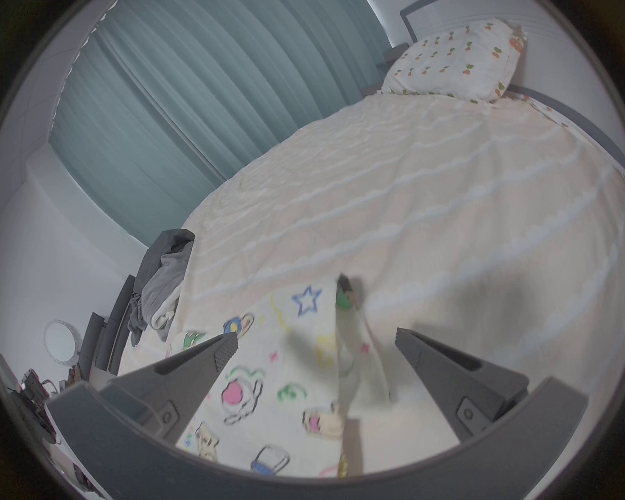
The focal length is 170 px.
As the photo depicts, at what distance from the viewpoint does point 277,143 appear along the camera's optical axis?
117.8 centimetres

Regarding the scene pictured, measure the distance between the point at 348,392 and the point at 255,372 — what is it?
6.9cm

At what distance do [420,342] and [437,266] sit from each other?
0.089 meters

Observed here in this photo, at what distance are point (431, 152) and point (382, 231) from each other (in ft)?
0.585

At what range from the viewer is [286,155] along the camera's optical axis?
62.3 cm

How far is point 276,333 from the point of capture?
0.118 m

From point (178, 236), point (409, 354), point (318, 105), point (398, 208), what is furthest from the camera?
point (318, 105)

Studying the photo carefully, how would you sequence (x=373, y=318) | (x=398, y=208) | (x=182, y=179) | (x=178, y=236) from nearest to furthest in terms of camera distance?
1. (x=373, y=318)
2. (x=398, y=208)
3. (x=178, y=236)
4. (x=182, y=179)

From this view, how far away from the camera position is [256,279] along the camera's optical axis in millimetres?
240

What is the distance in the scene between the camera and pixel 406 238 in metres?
0.157

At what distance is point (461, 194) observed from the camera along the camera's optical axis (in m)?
0.145

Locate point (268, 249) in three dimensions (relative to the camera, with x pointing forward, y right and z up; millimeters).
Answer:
(267, -70, 2)

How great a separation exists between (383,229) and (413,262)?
0.054 meters

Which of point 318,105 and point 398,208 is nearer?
point 398,208

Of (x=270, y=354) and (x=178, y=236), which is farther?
(x=178, y=236)

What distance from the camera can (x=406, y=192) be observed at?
0.191 m

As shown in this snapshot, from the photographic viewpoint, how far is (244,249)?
1.018 feet

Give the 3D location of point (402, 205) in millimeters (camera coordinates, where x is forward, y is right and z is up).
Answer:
(184, 108, 54)

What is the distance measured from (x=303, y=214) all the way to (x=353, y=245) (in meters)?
0.122

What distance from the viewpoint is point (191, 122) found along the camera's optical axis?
92.8 cm

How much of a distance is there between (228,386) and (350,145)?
19.14 inches

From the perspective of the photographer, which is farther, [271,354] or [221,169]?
[221,169]

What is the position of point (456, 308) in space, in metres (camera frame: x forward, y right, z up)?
(0.100, 0.111, -0.044)
